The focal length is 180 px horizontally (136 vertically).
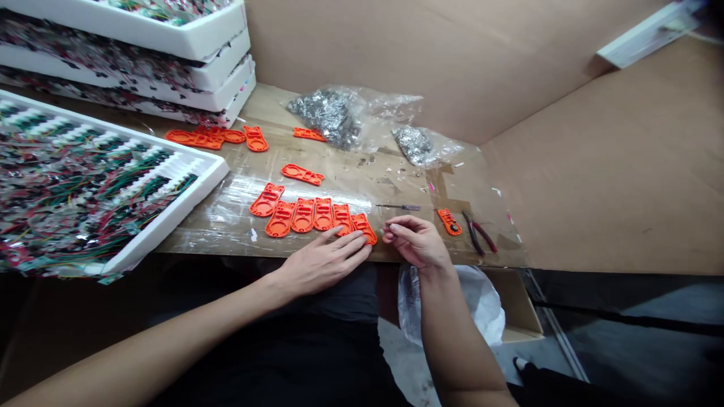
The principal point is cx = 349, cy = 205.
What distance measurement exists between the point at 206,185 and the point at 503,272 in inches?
40.32

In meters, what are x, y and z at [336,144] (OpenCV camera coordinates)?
(-0.033, -0.205, 0.456)

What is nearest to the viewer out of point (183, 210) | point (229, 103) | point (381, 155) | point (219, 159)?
point (183, 210)

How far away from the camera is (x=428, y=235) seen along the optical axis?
307 millimetres

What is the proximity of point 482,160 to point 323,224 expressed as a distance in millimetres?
694

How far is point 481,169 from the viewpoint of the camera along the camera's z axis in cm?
64.4

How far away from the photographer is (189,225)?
0.289 meters

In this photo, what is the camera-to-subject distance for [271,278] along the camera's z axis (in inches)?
10.36

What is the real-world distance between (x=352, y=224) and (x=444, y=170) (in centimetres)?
41.0

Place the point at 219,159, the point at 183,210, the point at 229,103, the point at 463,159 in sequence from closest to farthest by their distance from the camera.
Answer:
the point at 183,210 < the point at 219,159 < the point at 229,103 < the point at 463,159

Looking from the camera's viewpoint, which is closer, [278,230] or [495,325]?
[278,230]

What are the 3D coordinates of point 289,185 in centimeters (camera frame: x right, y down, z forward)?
(-12.5, -5.4, 37.6)

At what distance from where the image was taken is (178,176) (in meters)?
0.288

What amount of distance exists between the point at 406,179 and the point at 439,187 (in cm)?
11.3

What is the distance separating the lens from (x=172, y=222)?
10.44 inches

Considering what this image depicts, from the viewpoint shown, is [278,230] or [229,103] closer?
[278,230]

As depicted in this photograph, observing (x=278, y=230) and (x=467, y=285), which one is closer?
(x=278, y=230)

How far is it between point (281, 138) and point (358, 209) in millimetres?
287

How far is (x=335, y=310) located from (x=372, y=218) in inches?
10.15

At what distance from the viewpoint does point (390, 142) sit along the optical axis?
54.8cm

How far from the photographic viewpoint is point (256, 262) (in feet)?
2.096

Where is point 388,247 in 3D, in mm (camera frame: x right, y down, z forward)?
(81, 117, 375)

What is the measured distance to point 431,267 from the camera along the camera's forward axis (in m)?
0.309
